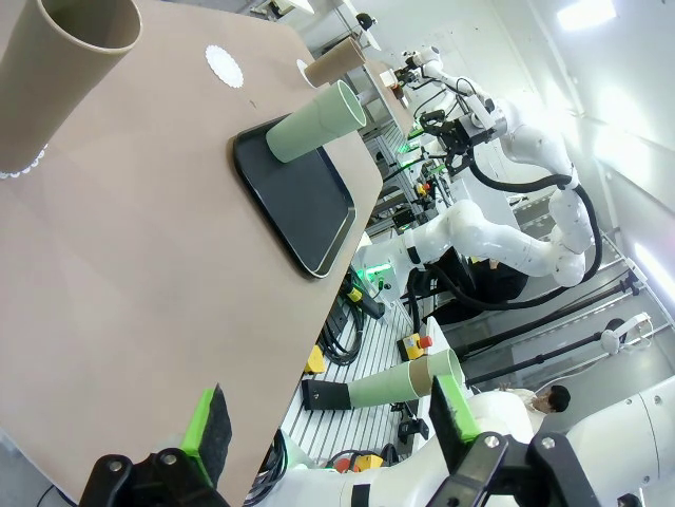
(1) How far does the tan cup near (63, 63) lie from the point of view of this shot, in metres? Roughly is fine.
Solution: Roughly 0.16 metres
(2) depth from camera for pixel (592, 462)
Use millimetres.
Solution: Roughly 281 millimetres
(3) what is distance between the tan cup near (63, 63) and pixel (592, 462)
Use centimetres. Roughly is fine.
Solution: Roughly 53 centimetres
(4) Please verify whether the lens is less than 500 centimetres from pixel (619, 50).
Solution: Yes
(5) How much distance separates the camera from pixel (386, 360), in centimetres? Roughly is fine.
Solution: Roughly 107 centimetres
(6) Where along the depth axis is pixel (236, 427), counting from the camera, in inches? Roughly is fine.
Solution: Roughly 14 inches
